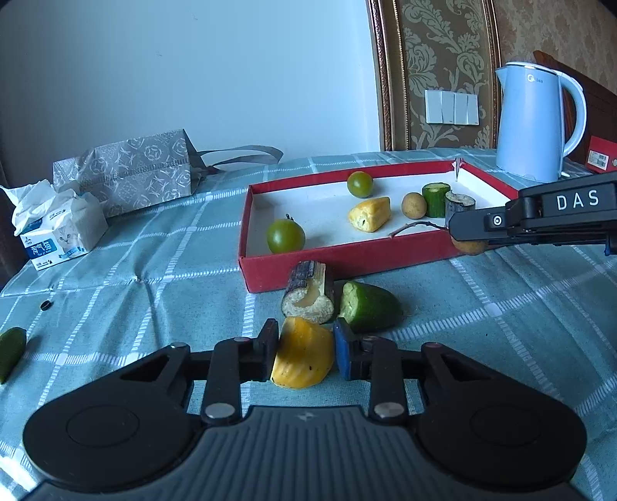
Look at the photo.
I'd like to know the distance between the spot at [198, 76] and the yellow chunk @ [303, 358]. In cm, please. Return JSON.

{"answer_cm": 73.3}

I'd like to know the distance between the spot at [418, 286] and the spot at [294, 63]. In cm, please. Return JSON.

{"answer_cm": 64.3}

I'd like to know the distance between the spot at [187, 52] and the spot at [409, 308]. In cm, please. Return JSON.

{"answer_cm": 75.6}

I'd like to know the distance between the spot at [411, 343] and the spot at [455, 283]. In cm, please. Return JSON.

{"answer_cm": 7.6}

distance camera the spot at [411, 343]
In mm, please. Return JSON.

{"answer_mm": 170}

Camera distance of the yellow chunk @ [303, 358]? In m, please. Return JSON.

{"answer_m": 0.128}

